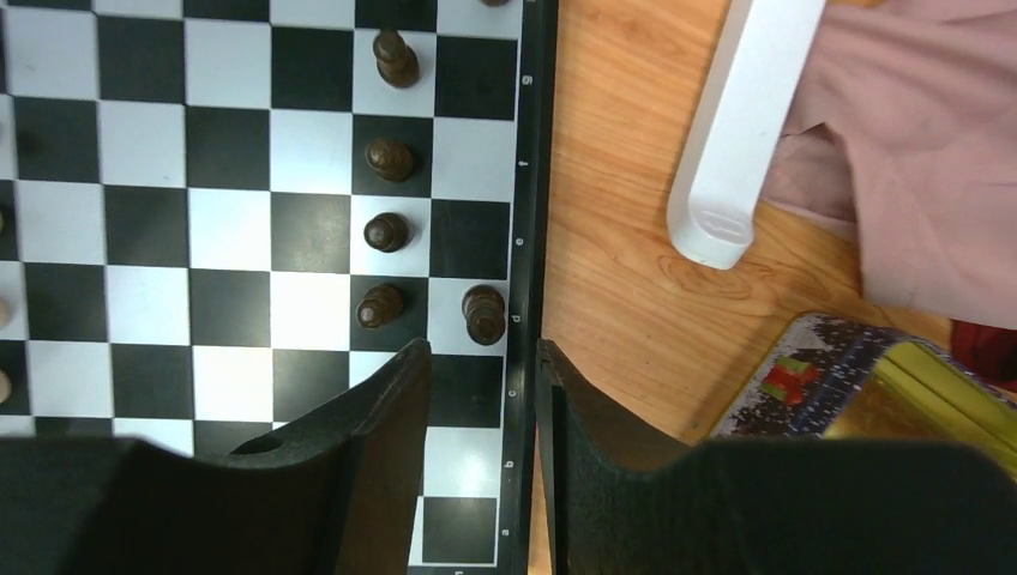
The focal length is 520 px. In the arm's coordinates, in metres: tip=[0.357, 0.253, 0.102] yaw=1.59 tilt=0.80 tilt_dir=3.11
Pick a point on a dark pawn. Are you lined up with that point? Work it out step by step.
Dark pawn: at (481, 302)
Where the gripper would land if lowered straight down: (482, 329)
Offset right in the picture ≈ -0.001 m
Offset up in the picture ≈ 0.009 m
Picture right, in the arm's axes = (cos(yaw), sin(yaw)) = (cos(1.59), sin(1.59)) = (-0.019, 1.000)
Picture up, in the arm's axes = (-sin(yaw), cos(yaw)) = (-1.000, -0.019)
Move = offset right × picture right + offset up × picture up = -0.001 × (-0.019, 1.000) + 0.009 × (-1.000, -0.019) = (-0.009, -0.001) m
New position = tip + move = (0.357, 0.253) + (-0.009, -0.001) = (0.348, 0.252) m
Length of the move = √((-0.009)² + (-0.001)²) = 0.009 m
Lined up (within 0.02 m)? 0.009 < 0.02, so yes
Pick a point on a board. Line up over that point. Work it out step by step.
Board: at (196, 110)
Where the gripper would land if lowered straight down: (482, 329)
Offset right in the picture ≈ -0.110 m
Offset up in the picture ≈ 0.082 m
Picture right, in the arm's axes = (cos(yaw), sin(yaw)) = (cos(1.59), sin(1.59)) = (-0.019, 1.000)
Picture up, in the arm's axes = (-sin(yaw), cos(yaw)) = (-1.000, -0.019)
Move = offset right × picture right + offset up × picture up = -0.110 × (-0.019, 1.000) + 0.082 × (-1.000, -0.019) = (-0.080, -0.112) m
New position = tip + move = (0.357, 0.253) + (-0.080, -0.112) = (0.277, 0.141) m
Length of the move = √((-0.080)² + (-0.112)²) = 0.138 m
Lined up before the move (within 0.02 m)? 0.138 ≥ 0.02, so no
